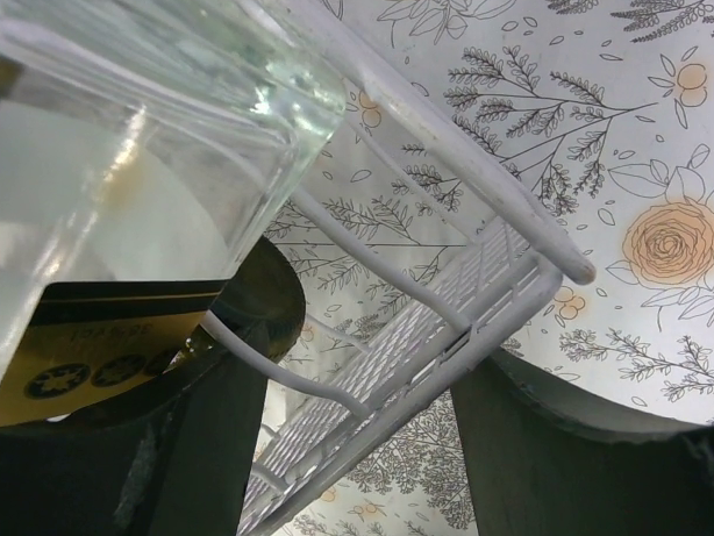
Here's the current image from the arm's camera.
Assess if the surface at (684, 28) is at a larger distance from the camera than the surface at (336, 511). True or false?
Answer:
false
Find the depth of the surface at (434, 264). Answer in cm.
Answer:
24.0
What's the distance to the surface at (155, 386) from the camera position? Answer in cm.
Answer:
9.1
How far does the camera sit from the surface at (91, 436)? Answer in cm.
Answer:
5.6
Tell me the distance between the camera and the surface at (691, 288). Answer in cm.
Answer:
21.0
Does the surface at (400, 259) fall at a range of less than 30 cm from the camera? True or false?
Answer:
true
